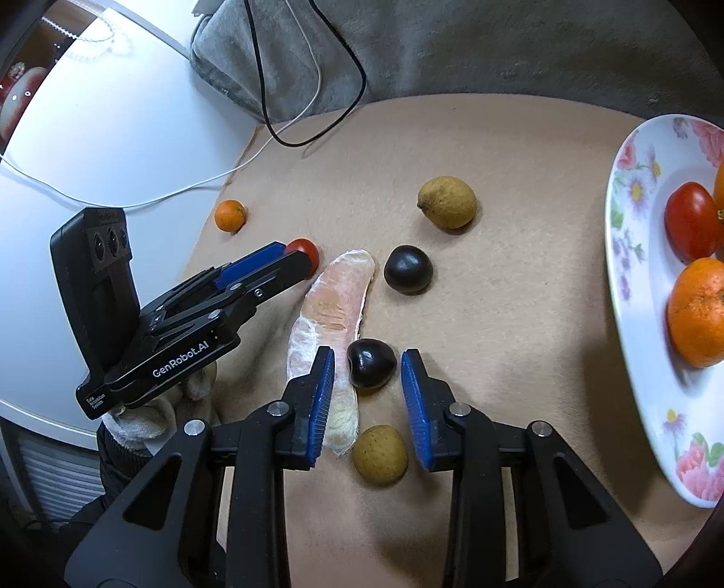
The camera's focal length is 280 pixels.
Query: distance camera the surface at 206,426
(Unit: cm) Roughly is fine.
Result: It's 7 centimeters away.
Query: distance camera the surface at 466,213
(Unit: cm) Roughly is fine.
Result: It's 12 centimeters away.
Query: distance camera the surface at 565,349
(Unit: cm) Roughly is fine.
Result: It's 9 centimeters away.
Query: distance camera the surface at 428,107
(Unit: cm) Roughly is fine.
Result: It's 19 centimeters away.
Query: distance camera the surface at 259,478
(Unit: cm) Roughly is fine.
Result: It's 5 centimeters away.
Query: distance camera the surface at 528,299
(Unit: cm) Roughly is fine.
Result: It's 11 centimeters away.
